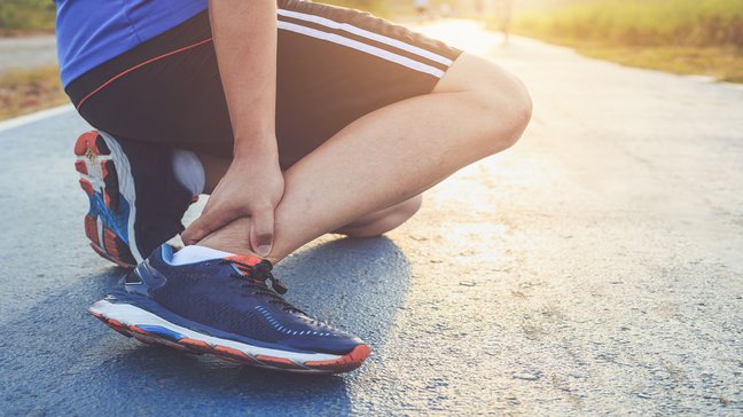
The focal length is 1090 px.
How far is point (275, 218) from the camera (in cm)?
121.9
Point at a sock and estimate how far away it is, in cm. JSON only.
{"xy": [197, 254], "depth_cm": 118.8}
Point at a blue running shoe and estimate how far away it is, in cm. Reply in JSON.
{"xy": [226, 315], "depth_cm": 113.3}
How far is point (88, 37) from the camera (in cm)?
131.2
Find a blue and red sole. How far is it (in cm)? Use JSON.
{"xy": [221, 345], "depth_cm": 110.8}
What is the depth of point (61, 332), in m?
1.249
